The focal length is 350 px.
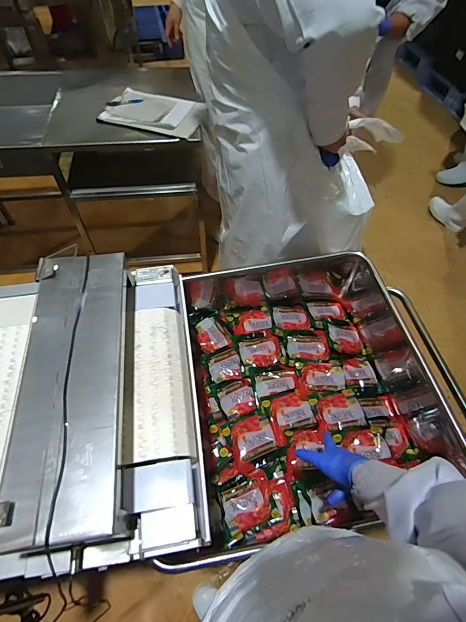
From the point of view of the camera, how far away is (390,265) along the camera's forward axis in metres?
1.895

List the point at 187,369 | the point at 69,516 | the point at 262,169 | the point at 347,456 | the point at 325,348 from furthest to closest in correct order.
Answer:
the point at 325,348 > the point at 262,169 > the point at 187,369 > the point at 347,456 > the point at 69,516

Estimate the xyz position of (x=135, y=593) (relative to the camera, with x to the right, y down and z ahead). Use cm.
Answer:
(-30.9, 89.3, 110.7)

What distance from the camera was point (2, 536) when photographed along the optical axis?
42.6 cm

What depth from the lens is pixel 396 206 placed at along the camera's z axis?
2.154m

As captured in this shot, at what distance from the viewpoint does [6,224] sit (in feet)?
6.653

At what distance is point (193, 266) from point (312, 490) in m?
1.152

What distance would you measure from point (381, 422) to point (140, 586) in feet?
3.034

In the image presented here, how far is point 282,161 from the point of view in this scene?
0.819 metres

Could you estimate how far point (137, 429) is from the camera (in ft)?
1.966

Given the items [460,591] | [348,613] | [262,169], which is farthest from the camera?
[262,169]

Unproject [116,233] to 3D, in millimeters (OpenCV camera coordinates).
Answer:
(-628, -419, 1893)

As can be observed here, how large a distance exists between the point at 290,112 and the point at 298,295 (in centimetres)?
57.5

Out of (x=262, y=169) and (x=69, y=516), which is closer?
(x=69, y=516)

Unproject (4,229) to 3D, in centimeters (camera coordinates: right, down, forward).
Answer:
(-134.2, -47.9, 205.2)

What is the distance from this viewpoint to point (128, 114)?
4.009 ft

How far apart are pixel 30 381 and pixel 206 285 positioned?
2.222 feet

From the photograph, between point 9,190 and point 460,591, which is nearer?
point 460,591

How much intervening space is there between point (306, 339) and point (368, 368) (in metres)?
0.205

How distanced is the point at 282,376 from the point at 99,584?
87.7 centimetres

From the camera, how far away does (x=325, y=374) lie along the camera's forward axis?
0.998 meters

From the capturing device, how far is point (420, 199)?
220.1cm

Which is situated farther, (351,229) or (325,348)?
(325,348)
